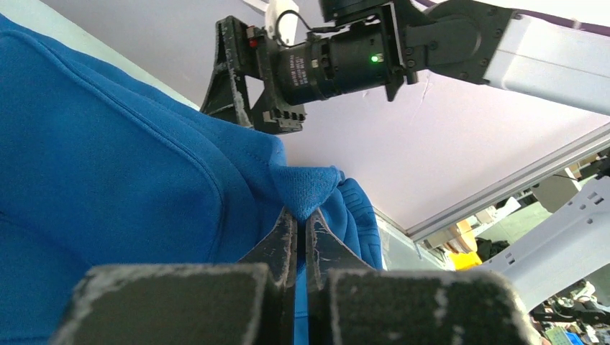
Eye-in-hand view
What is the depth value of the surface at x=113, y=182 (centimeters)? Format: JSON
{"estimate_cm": 14.3}
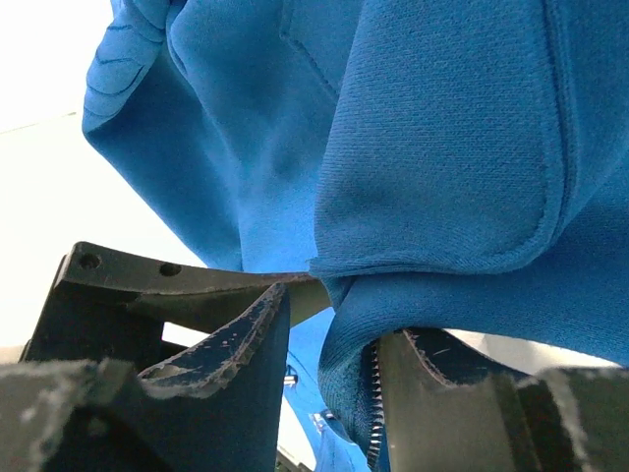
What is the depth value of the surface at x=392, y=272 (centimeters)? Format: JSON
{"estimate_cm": 11.0}
